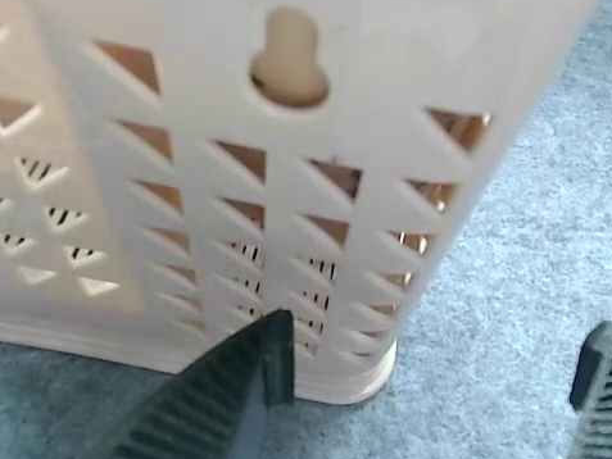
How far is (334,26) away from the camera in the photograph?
0.070m

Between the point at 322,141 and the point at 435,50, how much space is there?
0.024 m

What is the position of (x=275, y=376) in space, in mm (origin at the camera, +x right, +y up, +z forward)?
(-6, -28, 111)

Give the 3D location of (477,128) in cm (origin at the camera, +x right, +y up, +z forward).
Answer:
(2.6, 1.5, 8.5)

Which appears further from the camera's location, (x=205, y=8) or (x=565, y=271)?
(x=565, y=271)

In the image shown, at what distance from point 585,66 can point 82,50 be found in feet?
0.911

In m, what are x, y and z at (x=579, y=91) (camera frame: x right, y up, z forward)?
(0.135, 0.068, 0.278)

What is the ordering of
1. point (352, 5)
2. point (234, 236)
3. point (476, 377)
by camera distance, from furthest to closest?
point (476, 377) > point (234, 236) > point (352, 5)

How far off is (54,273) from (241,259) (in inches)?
2.11

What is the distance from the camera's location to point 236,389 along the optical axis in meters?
0.099

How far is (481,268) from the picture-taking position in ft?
0.708

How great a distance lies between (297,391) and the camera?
0.182 metres

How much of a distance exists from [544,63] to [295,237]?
0.187ft

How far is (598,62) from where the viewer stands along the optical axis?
0.957 feet

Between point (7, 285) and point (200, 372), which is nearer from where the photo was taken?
point (200, 372)

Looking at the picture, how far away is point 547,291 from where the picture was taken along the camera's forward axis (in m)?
0.213

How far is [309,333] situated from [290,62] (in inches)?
3.52

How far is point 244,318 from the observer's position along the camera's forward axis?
0.492 ft

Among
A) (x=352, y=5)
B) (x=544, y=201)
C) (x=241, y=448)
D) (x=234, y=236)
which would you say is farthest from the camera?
(x=544, y=201)

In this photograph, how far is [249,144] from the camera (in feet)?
0.302

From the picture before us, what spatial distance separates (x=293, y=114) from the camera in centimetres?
8.4

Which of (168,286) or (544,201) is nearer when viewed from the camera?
(168,286)

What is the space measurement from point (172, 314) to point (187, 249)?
0.114 ft
